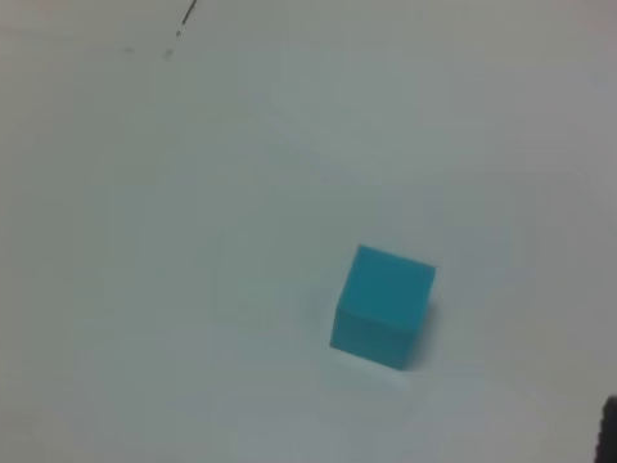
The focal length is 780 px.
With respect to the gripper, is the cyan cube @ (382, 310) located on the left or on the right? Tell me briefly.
Relative to the end effector, the cyan cube @ (382, 310) falls on the right.
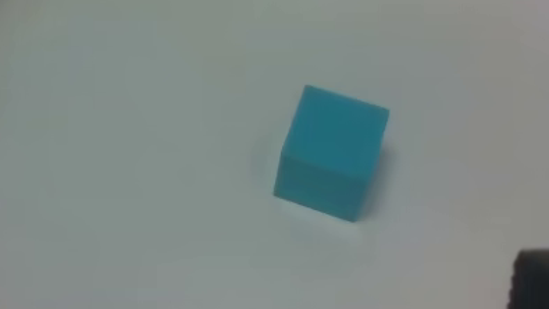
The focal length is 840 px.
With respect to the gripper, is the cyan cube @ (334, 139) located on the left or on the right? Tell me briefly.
Relative to the end effector, the cyan cube @ (334, 139) falls on the right.
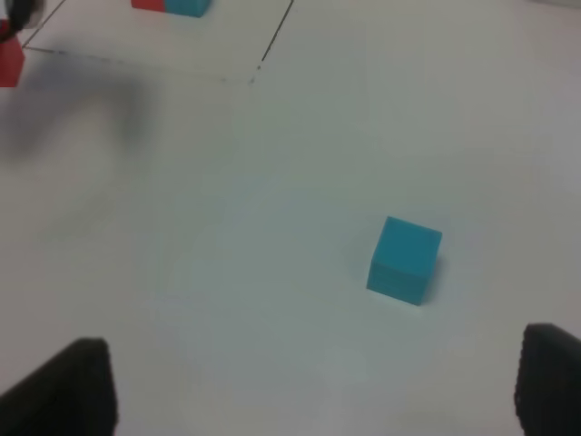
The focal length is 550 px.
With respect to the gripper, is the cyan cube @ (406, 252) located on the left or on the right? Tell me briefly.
Relative to the end effector, the cyan cube @ (406, 252) falls on the right.
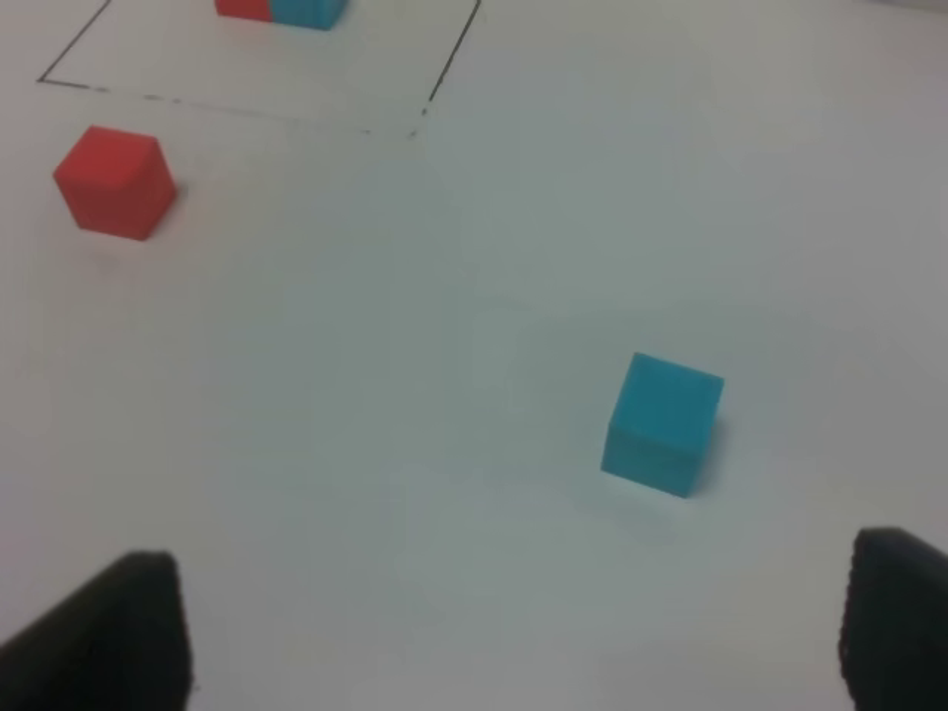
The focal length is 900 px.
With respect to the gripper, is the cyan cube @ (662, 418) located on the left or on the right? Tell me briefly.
Relative to the end effector, the cyan cube @ (662, 418) falls on the right.
